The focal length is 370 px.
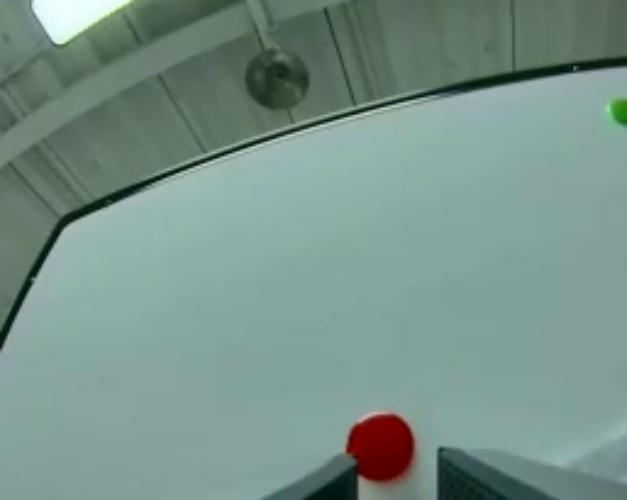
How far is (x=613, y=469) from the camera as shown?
0.095 metres

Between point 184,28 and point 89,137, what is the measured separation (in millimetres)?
777

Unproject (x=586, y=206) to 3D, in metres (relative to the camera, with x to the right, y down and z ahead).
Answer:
(0.163, -0.029, 0.182)

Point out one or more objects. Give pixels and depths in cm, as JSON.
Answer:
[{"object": "red magnet", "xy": [381, 445], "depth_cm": 14.0}]

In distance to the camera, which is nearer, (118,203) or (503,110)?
(503,110)

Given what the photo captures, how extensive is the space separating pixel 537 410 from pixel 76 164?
216.5 centimetres

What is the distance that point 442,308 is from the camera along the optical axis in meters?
0.177

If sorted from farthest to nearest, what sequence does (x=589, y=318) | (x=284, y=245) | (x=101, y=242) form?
(x=101, y=242) > (x=284, y=245) > (x=589, y=318)

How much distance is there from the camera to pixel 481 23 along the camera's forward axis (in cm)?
131.4

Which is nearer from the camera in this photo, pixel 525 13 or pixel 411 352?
pixel 411 352

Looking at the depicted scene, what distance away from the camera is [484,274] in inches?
7.10

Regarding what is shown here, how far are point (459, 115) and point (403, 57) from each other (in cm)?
139.2

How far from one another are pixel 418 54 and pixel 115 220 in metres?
1.477

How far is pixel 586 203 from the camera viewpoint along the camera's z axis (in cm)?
18.3

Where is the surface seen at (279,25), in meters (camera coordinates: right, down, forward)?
(-0.169, -0.905, 1.401)

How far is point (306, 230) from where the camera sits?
0.854 feet

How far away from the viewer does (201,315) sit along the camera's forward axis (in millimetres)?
243

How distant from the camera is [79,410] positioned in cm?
23.0
